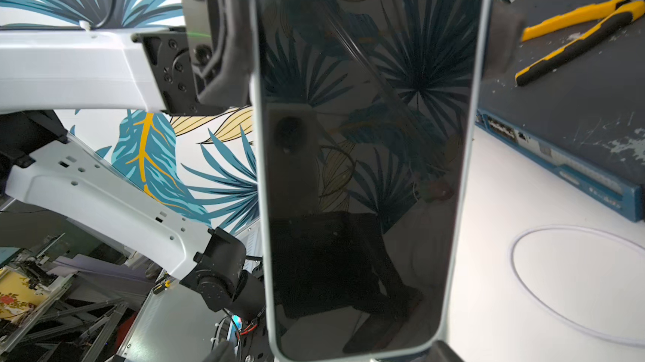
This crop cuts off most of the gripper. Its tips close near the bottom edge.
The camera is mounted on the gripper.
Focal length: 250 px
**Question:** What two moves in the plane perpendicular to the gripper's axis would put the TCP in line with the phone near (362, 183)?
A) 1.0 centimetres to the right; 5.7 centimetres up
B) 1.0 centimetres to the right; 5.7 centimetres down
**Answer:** A

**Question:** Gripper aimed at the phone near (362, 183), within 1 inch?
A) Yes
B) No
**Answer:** B

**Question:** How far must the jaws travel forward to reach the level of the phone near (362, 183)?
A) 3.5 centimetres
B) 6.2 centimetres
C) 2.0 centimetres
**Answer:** C

